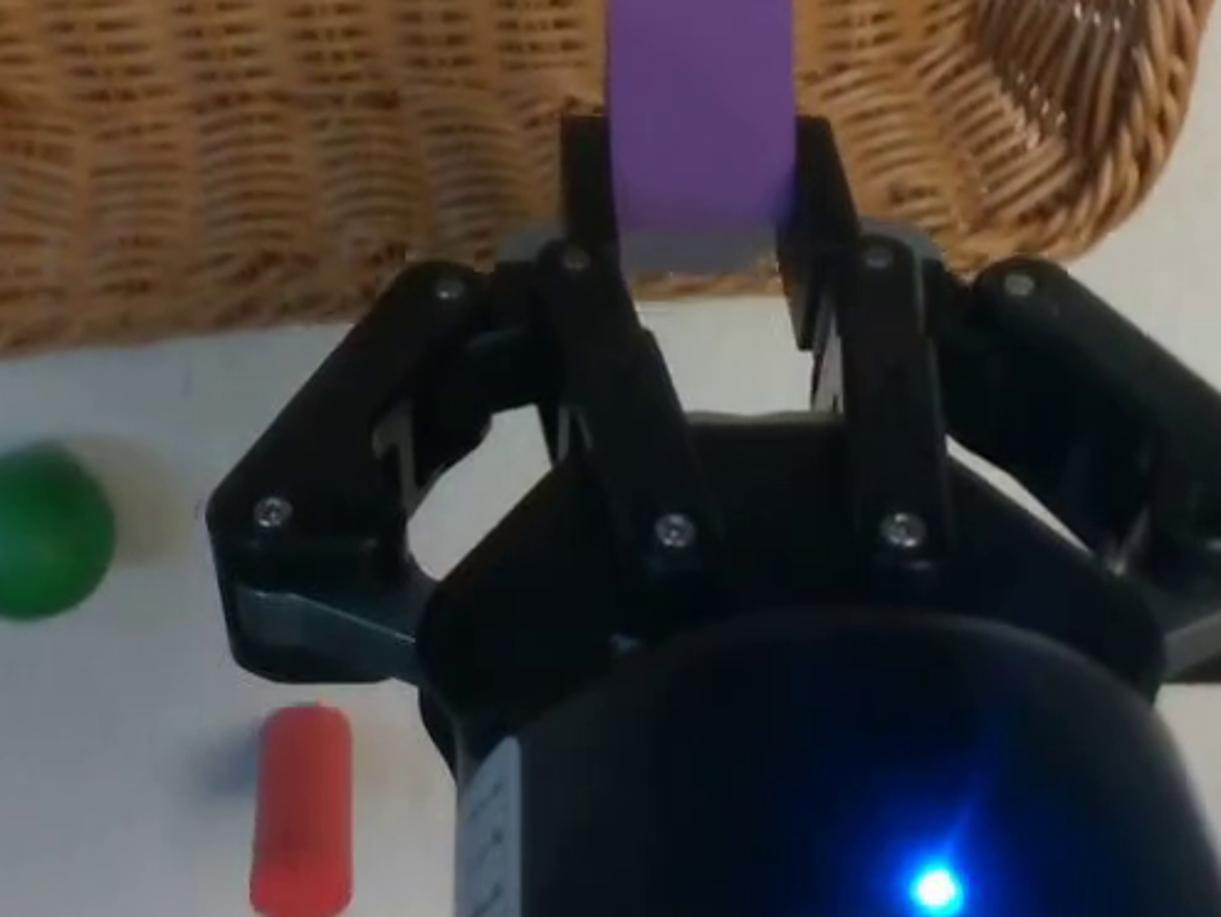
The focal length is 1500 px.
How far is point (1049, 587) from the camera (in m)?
0.136
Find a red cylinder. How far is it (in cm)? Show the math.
Position in the image: (302, 878)
Opposite edges: (258, 815), (352, 815)
Span in the image = 352 - 258 = 94 px
True span ≈ 2.7 cm
Depth = focal length · true span / span in the image = 1500 · 2.7 / 94 = 43.1 cm
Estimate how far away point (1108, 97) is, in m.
0.327
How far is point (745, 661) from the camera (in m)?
0.120
